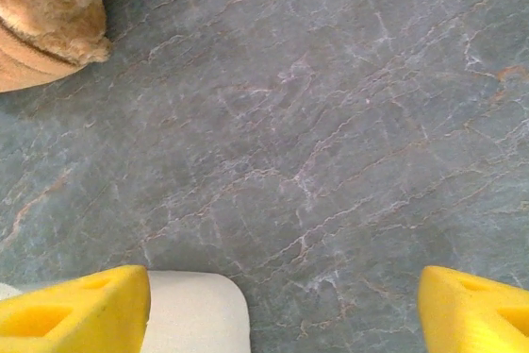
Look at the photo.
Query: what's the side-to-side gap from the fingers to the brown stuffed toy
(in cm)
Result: 18.4 left
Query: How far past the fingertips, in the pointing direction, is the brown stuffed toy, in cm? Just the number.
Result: 22.4
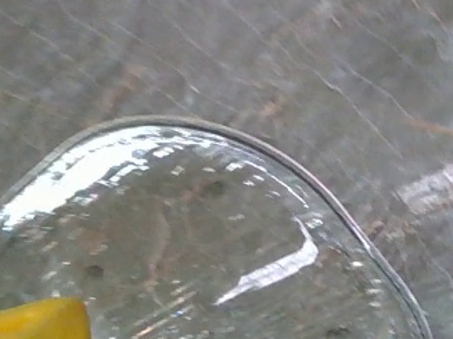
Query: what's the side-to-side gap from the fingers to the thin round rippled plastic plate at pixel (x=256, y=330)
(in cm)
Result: 1.7 left
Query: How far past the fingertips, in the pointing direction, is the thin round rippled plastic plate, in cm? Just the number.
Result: 7.1
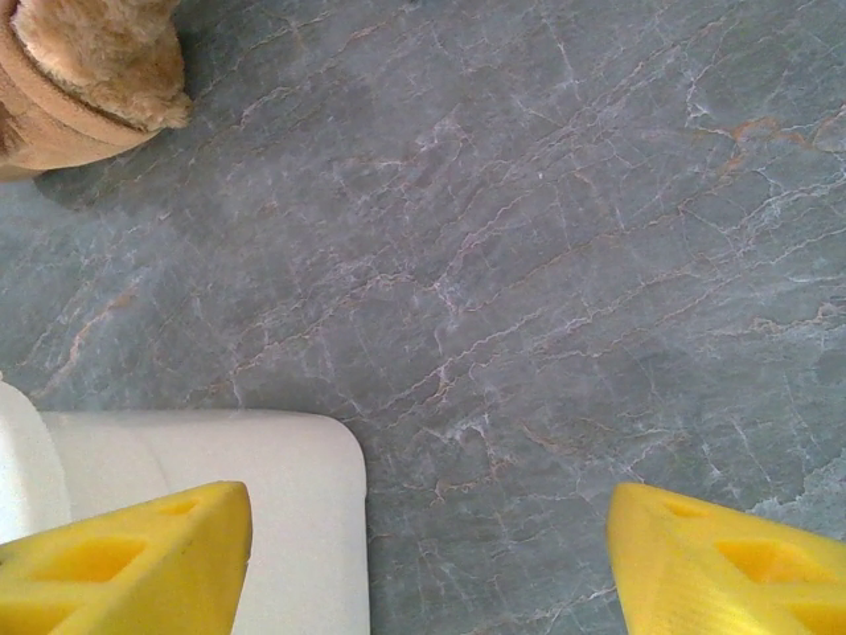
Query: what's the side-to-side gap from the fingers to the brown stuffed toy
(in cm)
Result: 19.3 left
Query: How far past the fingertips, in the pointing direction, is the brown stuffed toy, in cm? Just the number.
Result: 25.5
